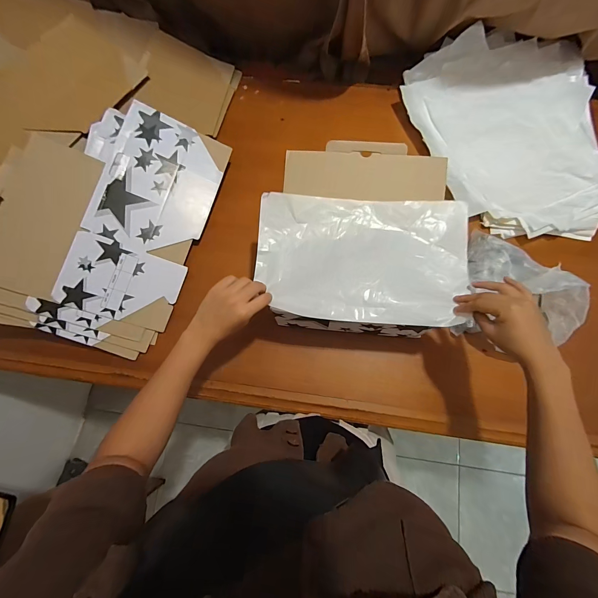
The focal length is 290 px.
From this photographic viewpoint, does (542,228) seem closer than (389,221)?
No

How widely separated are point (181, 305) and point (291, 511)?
0.453 meters

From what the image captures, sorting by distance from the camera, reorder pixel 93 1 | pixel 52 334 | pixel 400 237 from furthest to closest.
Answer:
pixel 93 1
pixel 52 334
pixel 400 237

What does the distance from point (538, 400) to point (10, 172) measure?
0.892 meters

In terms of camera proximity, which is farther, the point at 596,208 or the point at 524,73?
the point at 524,73

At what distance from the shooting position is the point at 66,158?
21.86 inches

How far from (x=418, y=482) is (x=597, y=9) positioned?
1365 mm

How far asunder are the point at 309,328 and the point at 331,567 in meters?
0.394

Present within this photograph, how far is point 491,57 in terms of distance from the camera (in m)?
0.657

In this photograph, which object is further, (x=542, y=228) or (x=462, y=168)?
(x=462, y=168)

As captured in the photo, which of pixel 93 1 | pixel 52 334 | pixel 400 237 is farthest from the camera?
pixel 93 1

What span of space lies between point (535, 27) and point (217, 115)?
27.56 inches

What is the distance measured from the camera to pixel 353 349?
1.837ft

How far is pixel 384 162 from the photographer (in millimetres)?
504

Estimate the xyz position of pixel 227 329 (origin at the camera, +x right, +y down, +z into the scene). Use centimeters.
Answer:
(-10.0, 4.3, 40.3)

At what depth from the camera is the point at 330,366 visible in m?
0.560

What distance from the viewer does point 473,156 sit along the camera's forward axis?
63.7 cm

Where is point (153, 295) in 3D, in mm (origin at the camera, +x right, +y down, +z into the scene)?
(-291, -6, 579)

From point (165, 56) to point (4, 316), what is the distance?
2.100ft

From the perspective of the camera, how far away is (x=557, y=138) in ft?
2.026

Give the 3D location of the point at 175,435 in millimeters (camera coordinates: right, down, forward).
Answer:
(-516, 571, 1210)

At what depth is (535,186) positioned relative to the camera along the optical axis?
1.974 feet

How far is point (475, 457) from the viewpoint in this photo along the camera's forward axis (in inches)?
45.17
